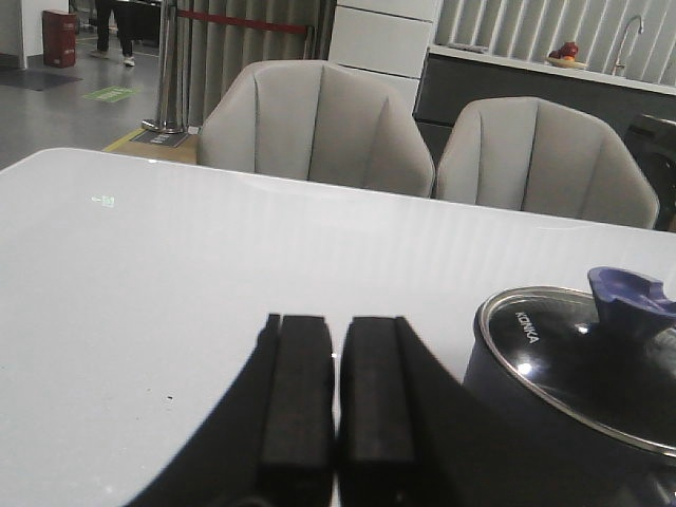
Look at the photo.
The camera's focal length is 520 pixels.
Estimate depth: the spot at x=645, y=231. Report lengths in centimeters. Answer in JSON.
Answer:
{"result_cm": 92.4}
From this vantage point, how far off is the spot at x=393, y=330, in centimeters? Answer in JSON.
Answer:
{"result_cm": 10.8}
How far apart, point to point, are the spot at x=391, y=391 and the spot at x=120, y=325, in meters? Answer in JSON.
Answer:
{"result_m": 0.388}
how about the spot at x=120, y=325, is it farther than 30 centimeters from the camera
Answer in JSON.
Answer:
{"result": true}
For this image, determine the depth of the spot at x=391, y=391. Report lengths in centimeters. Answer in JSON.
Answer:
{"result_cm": 9.2}
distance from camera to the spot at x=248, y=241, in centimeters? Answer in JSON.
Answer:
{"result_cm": 61.7}
